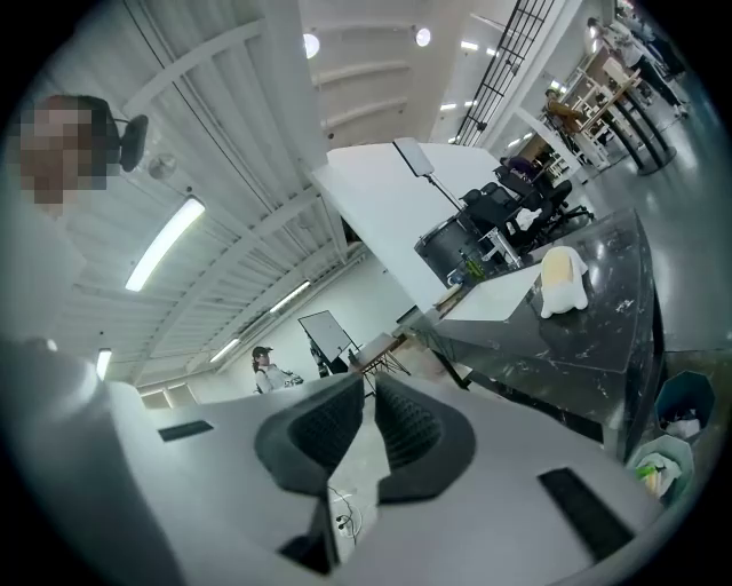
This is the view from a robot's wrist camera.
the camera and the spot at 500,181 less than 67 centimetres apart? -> nope
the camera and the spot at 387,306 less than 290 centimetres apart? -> nope
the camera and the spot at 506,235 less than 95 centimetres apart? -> nope
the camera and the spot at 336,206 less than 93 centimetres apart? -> nope
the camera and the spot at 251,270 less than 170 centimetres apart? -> nope
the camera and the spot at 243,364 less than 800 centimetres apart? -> yep
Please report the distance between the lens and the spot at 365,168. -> It's about 275 centimetres away.
